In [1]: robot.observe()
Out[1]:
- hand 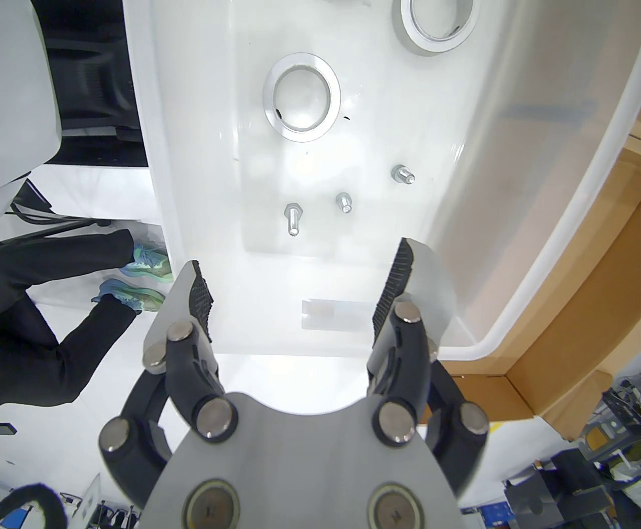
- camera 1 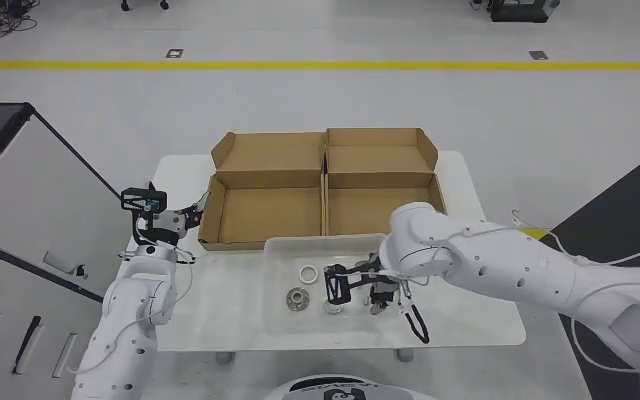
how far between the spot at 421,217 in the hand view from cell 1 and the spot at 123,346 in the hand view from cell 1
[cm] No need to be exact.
170 cm.

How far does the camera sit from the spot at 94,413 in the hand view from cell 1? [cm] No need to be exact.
178 cm.

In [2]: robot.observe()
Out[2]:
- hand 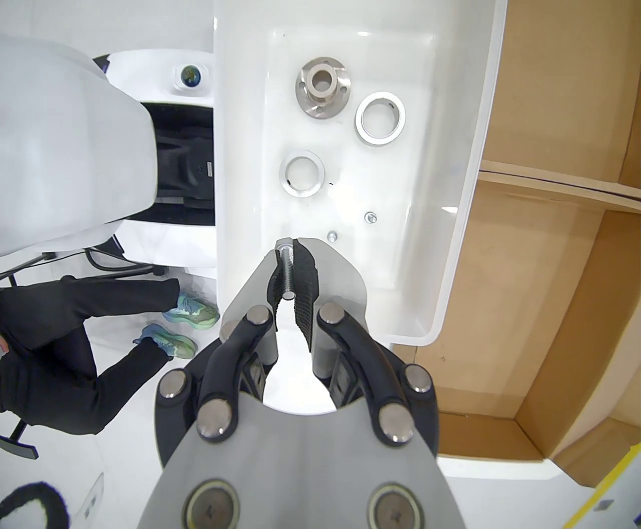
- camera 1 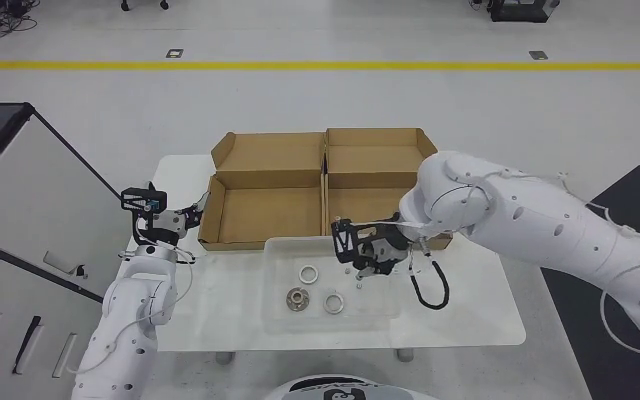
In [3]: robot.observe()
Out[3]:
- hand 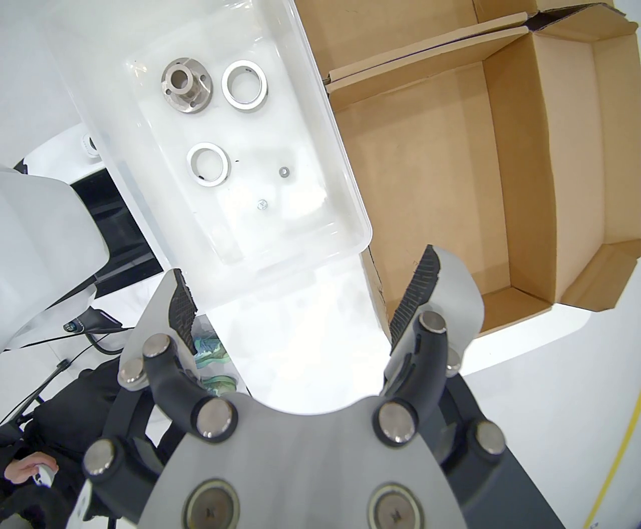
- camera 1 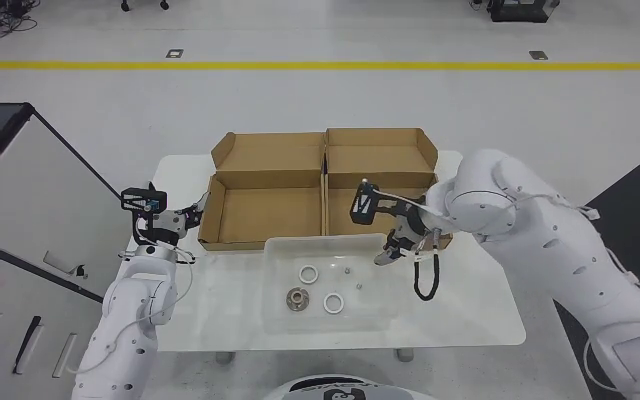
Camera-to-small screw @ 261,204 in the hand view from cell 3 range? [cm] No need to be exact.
30 cm.

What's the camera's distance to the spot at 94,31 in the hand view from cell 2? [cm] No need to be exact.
82 cm.

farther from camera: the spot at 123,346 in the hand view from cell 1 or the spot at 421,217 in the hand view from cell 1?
The spot at 123,346 in the hand view from cell 1.

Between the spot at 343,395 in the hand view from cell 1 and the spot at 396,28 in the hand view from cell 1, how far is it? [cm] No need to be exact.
42 cm.

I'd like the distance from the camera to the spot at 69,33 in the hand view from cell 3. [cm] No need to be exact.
20 cm.

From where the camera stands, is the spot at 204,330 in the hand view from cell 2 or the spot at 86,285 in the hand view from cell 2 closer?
The spot at 86,285 in the hand view from cell 2.

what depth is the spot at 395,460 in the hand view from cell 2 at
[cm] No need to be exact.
5 cm.

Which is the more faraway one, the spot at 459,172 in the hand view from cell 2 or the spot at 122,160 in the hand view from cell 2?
The spot at 122,160 in the hand view from cell 2.

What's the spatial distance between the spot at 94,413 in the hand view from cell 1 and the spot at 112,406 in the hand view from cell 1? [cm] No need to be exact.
26 cm.

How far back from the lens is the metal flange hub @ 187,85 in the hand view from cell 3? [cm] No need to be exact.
24 cm.

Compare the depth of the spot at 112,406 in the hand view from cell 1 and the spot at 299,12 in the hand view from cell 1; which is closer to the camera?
The spot at 299,12 in the hand view from cell 1.

